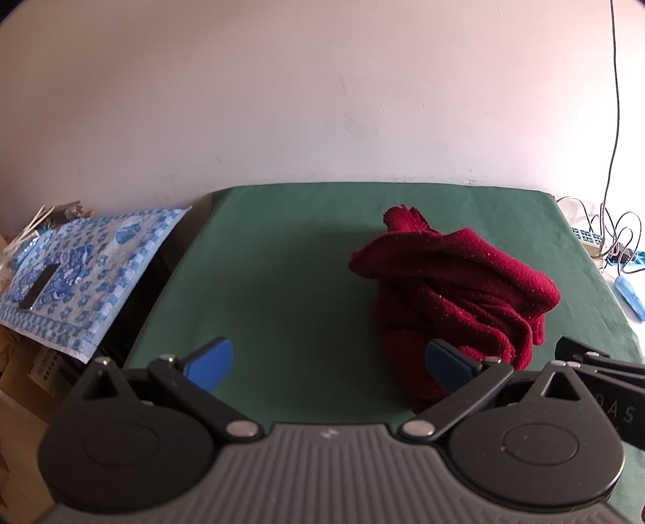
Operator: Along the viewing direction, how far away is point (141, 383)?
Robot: Around 79 millimetres
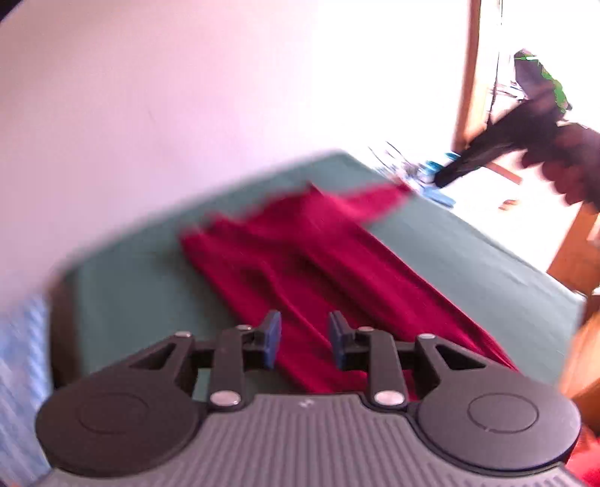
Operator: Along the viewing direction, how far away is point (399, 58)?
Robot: Around 761 millimetres
